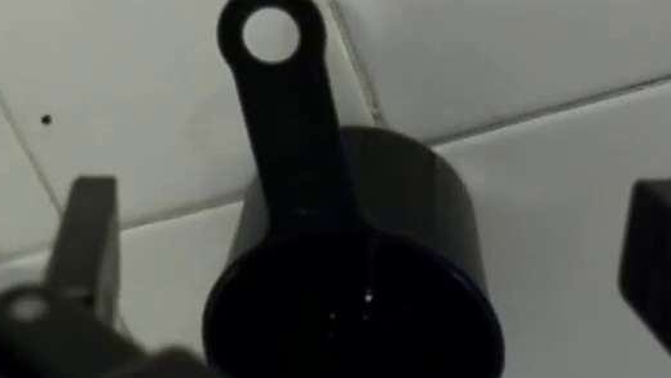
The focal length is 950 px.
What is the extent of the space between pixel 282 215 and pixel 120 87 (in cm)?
9.0

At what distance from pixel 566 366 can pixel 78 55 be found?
18.7 cm

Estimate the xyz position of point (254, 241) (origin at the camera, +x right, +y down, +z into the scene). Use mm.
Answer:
(-21, 13, 238)

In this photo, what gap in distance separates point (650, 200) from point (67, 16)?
0.185 metres

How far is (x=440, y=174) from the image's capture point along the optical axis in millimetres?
278

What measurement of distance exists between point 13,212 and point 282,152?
140 millimetres

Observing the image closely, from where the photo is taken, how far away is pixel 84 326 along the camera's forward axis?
109 millimetres

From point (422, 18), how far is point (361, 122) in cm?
3.7

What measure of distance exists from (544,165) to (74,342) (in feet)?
0.680

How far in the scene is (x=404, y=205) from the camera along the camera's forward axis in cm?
24.6

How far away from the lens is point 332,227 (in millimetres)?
231

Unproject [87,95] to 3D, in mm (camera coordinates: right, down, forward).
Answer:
(-79, -30, 293)

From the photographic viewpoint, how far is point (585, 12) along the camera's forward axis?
0.266m

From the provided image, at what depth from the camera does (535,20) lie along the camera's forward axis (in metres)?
0.268

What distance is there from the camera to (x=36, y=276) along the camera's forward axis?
0.332 meters

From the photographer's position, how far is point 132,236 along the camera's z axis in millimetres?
319

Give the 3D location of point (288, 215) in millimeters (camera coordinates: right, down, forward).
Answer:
(-11, 6, 229)

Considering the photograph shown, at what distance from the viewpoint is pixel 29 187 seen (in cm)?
31.3
